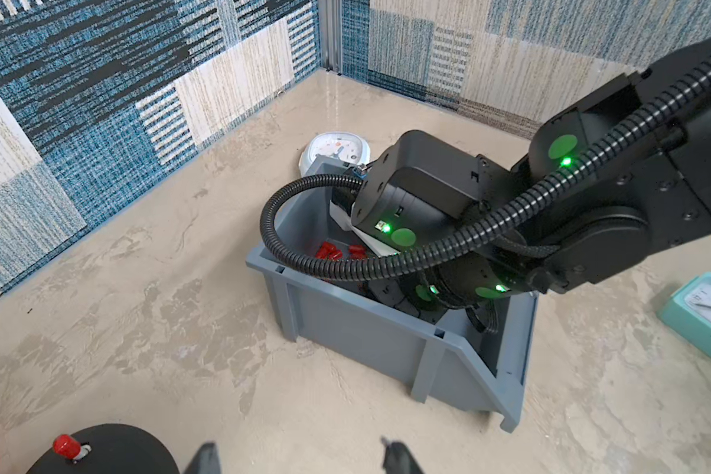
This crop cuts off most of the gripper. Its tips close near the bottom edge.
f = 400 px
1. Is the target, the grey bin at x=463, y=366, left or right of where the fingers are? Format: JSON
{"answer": "right"}
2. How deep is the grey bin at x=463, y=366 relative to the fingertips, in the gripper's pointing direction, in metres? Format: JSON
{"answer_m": 0.159}
